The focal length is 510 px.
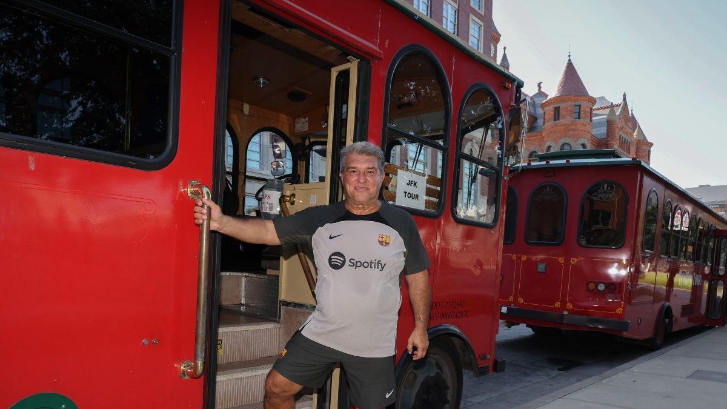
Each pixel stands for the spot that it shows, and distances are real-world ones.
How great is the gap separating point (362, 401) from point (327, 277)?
612mm

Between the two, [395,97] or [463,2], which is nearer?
[395,97]

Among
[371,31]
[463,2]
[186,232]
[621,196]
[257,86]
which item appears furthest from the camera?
[463,2]

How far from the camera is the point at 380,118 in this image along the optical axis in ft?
10.3

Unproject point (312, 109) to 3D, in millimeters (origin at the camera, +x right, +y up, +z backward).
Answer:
(-549, 1020, -5438)

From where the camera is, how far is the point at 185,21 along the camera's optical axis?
2127 millimetres

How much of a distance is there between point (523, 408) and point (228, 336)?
8.54 ft

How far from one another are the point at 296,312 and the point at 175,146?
5.71 ft

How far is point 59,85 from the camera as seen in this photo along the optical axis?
1.89 m

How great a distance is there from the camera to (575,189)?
24.7 ft

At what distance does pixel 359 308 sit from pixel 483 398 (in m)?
3.60

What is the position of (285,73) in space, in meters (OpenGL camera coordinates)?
(-0.70, 1.18, -4.59)

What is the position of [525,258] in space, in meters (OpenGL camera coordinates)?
(2.47, -0.82, -7.72)

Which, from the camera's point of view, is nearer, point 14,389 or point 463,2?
point 14,389

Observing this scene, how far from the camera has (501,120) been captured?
14.0 ft

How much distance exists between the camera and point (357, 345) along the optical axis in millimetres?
2352

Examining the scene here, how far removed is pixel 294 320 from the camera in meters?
3.50

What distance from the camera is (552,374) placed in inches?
259

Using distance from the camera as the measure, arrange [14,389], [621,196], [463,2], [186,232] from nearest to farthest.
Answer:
[14,389]
[186,232]
[621,196]
[463,2]

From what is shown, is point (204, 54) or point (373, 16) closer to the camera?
point (204, 54)

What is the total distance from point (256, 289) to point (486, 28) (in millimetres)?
27941

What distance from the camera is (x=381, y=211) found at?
98.3 inches

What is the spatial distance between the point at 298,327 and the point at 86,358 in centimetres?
174
